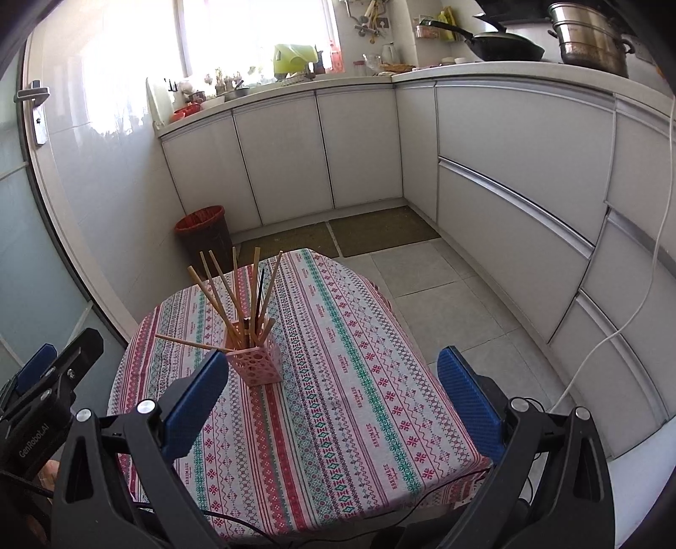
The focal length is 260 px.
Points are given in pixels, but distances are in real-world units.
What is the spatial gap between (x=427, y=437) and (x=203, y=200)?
1386 mm

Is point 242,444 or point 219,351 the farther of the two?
point 242,444

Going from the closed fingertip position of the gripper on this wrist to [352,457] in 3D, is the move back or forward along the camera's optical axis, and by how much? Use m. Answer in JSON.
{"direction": "forward", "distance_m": 0.179}

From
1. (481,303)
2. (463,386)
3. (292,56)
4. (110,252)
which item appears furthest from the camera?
(292,56)

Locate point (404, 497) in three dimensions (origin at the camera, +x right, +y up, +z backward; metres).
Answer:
(0.097, -0.297, -0.250)

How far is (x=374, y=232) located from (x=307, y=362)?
3.173ft

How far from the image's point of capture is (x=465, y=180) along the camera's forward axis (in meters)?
0.80

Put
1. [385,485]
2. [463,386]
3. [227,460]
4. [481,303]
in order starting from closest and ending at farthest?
1. [463,386]
2. [385,485]
3. [227,460]
4. [481,303]

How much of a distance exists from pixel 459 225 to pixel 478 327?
41.4 cm

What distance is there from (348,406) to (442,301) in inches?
24.72

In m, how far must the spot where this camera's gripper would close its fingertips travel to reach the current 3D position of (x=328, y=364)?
0.34

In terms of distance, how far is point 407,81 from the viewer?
894 mm

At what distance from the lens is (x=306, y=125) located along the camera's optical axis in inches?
43.25

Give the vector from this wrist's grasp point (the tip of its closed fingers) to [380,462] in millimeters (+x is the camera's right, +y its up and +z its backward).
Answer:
(66, -222, -166)

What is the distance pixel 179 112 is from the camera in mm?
981

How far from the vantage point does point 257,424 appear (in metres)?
0.37

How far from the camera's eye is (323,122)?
3.622ft

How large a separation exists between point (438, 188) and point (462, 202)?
0.18 metres

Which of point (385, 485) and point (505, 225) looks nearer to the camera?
point (385, 485)

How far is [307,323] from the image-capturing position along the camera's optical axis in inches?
20.98

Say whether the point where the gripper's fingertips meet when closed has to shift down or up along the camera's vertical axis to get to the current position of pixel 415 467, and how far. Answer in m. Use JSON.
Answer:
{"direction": "down", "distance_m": 0.226}

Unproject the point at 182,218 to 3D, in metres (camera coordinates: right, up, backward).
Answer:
(-0.798, 0.322, -1.184)

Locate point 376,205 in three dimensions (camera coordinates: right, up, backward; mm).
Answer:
(250, 424, -1447)

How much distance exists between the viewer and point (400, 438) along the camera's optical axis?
32.0cm

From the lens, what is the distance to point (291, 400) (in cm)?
39.7

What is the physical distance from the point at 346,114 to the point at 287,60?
52.8cm

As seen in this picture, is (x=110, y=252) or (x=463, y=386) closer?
(x=463, y=386)
